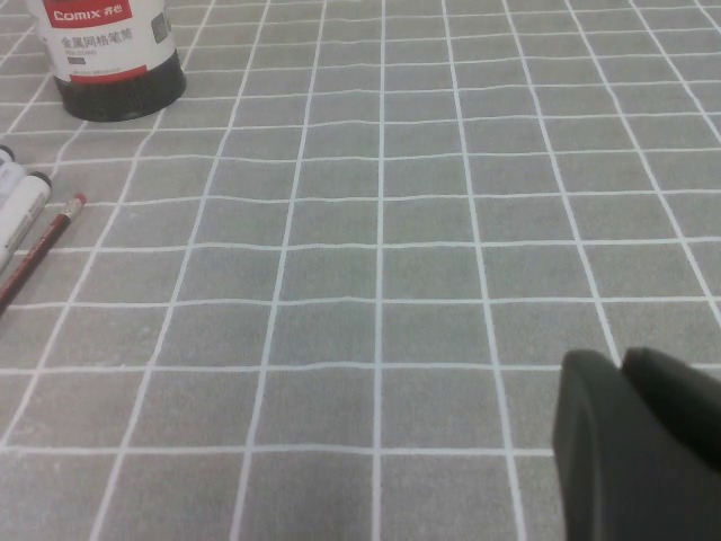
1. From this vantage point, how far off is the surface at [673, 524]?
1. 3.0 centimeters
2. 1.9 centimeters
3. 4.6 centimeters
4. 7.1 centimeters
4
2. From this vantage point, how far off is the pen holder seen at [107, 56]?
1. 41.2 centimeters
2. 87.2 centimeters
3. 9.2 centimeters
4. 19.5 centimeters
1
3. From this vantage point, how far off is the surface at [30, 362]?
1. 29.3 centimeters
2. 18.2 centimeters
1
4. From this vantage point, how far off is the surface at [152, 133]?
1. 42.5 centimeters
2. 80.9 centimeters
1
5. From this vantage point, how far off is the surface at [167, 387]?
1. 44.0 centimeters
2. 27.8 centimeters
2
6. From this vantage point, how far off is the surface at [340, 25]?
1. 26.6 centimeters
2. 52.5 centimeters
2
